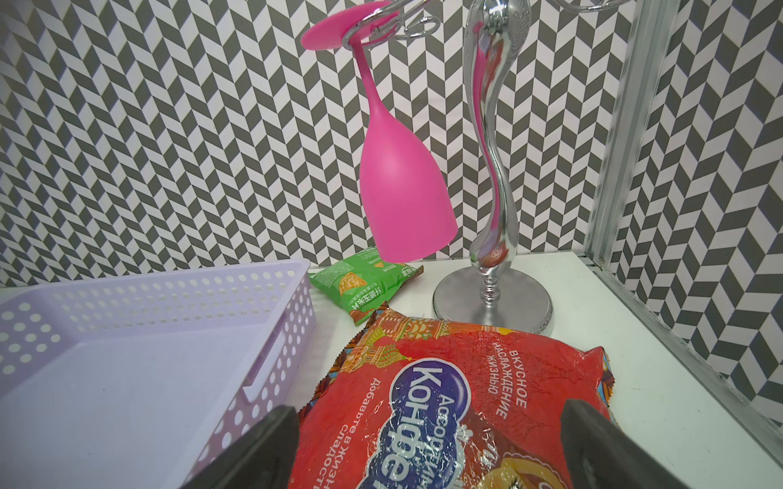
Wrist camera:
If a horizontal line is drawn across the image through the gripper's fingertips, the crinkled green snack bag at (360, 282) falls above it.
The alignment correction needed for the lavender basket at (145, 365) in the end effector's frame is 307 millimetres to the left and 153 millimetres down.
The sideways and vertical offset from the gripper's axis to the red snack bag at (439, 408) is 17 millimetres to the right and 89 millimetres down.
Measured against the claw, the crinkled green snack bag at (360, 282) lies left.
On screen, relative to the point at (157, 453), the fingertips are higher.
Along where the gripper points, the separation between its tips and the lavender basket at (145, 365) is 160 millimetres.
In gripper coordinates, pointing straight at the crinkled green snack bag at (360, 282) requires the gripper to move down.
